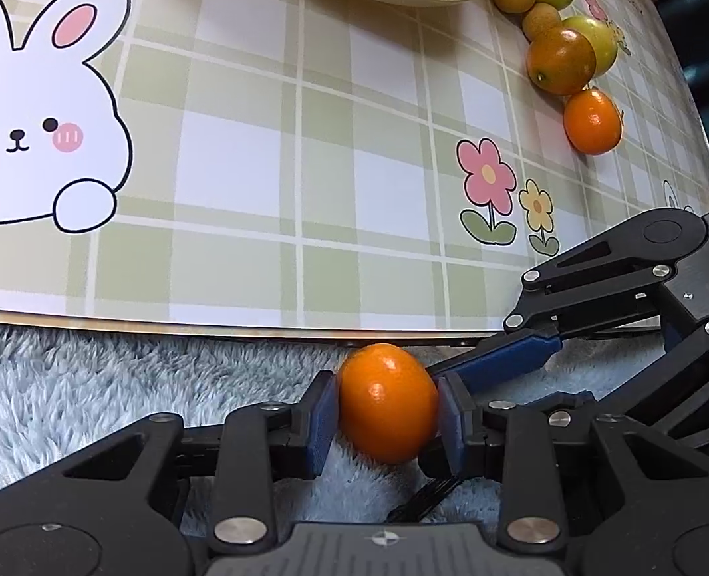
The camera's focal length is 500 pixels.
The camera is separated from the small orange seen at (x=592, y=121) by 259 millimetres.
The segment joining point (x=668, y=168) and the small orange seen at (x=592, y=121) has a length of 197 millimetres.
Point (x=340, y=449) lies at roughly 157 millimetres from the camera.
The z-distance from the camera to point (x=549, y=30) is 246 millimetres.
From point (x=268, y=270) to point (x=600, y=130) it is 221 millimetres.
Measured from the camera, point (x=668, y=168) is 386 millimetres away.
